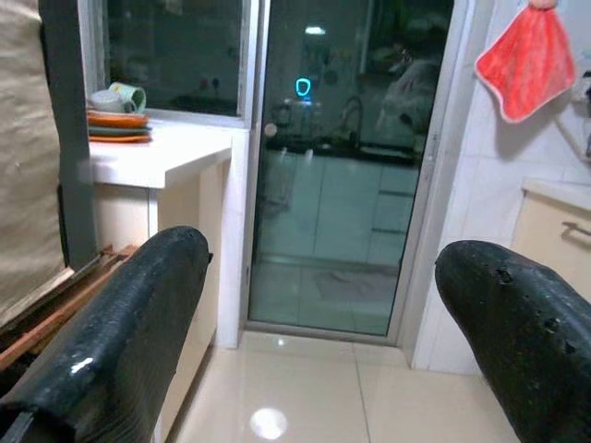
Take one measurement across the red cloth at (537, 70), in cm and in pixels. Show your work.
True size ~ 19.9 cm
Edge pixels: (506, 27), (556, 97)
Apparent size = sqrt((556 - 506)**2 + (97 - 27)**2) = 86 px
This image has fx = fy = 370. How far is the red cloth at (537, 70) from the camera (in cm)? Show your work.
Distance = focal length * true size / apparent size = 370 * 19.9 / 86 = 85.6 cm
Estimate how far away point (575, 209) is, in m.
0.847
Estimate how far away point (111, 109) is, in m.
0.968
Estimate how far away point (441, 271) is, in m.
0.100
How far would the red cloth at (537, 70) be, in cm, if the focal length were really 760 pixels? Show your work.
Distance = focal length * true size / apparent size = 760 * 19.9 / 86 = 175.9 cm
